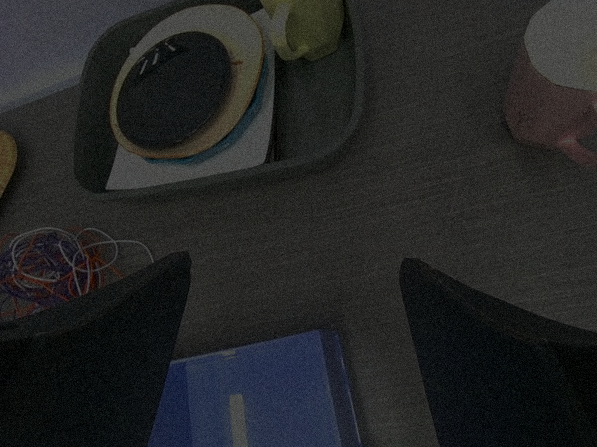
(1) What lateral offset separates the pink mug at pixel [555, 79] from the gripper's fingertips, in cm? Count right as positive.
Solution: +17.3
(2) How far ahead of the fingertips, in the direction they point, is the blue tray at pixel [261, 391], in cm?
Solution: 1.7
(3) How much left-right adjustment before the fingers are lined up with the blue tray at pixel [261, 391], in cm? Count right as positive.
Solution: -3.4
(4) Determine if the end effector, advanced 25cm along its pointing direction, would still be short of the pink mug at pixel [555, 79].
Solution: Nope.
